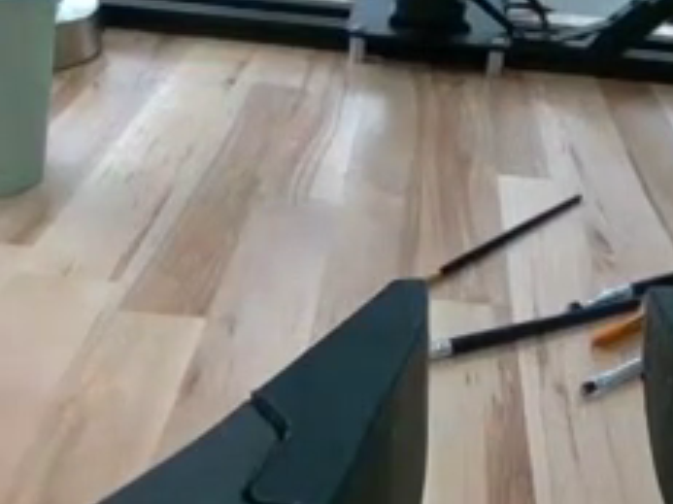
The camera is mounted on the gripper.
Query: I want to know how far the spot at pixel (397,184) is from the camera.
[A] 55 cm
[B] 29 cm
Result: A
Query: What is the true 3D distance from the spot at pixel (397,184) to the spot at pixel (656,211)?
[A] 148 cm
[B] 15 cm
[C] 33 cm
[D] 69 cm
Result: B
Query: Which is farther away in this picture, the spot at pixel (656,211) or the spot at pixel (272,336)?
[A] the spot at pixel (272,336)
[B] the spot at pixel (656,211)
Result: B
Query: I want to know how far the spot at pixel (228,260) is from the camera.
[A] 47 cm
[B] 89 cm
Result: A
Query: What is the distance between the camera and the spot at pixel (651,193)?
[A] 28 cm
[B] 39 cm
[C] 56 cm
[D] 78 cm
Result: C
